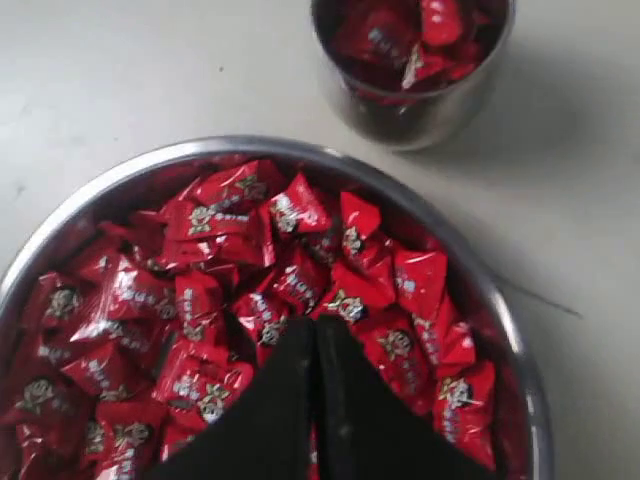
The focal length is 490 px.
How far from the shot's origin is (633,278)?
0.21 metres

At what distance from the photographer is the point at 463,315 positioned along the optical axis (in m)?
0.20

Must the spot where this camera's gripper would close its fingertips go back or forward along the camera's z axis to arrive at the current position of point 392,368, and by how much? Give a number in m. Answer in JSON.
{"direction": "forward", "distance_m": 0.080}

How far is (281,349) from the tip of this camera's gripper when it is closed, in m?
0.03

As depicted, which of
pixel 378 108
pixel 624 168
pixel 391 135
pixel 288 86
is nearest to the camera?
pixel 378 108

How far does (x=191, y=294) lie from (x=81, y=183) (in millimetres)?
95

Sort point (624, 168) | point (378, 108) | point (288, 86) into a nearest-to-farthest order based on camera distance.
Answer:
1. point (378, 108)
2. point (624, 168)
3. point (288, 86)

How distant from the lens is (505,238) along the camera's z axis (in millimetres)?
219

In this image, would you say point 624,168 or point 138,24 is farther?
point 138,24

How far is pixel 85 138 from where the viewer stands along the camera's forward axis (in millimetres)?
258

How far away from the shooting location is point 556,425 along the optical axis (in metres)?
0.21

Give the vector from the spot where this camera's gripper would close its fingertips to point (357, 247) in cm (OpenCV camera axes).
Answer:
(1.6, -2.0, 7.8)

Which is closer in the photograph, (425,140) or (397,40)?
(397,40)

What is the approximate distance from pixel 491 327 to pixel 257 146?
116 mm

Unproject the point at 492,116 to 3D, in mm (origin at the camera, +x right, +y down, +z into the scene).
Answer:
(80, -47, 228)

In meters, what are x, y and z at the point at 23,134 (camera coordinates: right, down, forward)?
(-0.156, -0.045, 0.264)

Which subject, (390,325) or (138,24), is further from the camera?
(138,24)

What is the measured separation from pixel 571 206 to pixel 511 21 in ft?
0.32

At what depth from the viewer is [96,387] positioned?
8.61 inches

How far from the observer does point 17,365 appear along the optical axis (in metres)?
0.22

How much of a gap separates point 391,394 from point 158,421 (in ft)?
0.55

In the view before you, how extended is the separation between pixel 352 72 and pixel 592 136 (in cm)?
11.7

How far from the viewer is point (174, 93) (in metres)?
0.25

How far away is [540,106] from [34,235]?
231mm

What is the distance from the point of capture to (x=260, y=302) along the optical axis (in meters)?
0.21

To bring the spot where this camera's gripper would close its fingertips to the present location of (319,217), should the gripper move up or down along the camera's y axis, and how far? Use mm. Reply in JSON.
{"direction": "up", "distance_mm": 32}

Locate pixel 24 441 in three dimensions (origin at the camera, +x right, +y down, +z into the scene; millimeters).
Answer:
(-127, 96, 215)
